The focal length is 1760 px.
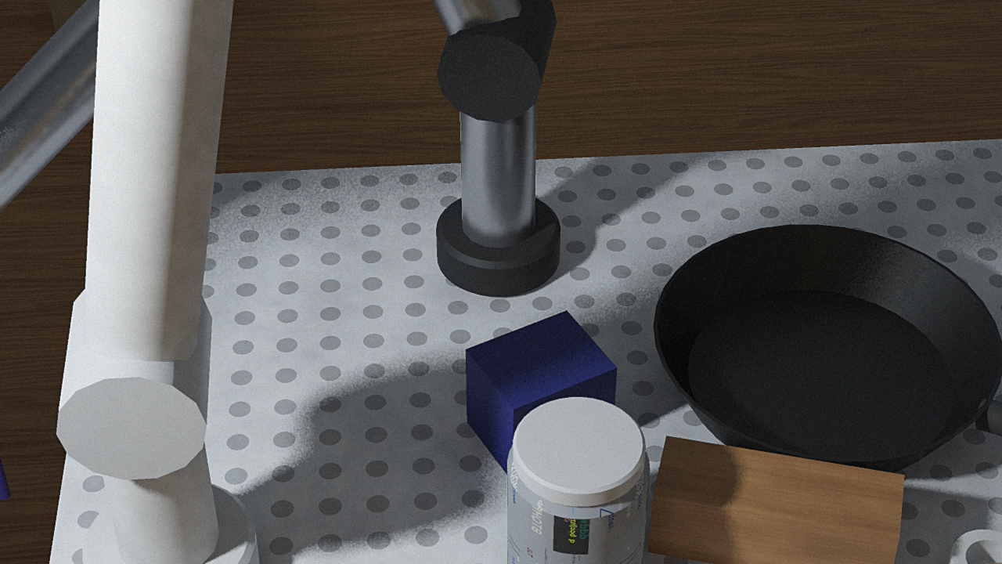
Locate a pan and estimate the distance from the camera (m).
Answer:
(829,346), 1.270 m

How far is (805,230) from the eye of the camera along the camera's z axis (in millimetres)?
1308

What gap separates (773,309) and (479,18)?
31.6cm

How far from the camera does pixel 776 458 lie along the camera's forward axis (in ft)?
3.671

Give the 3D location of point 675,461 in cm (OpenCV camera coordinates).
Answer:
(11.1, 11.4, 111.7)

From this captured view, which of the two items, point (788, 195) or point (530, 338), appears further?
point (788, 195)

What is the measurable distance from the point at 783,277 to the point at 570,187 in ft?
0.653

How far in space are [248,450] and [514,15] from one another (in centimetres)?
34.6

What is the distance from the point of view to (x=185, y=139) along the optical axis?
863 millimetres

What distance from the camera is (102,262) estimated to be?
0.916 metres

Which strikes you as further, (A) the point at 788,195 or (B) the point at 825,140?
(B) the point at 825,140

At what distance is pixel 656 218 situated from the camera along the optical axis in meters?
1.386

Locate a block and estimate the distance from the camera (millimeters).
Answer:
[771, 507], 1088 millimeters

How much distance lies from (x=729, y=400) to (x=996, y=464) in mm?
183

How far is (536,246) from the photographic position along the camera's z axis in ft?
4.285

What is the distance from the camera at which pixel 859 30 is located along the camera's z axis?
2973mm

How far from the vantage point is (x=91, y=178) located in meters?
0.901

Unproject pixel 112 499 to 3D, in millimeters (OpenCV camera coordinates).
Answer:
(-230, 128, 1040)

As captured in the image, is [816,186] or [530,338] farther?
[816,186]
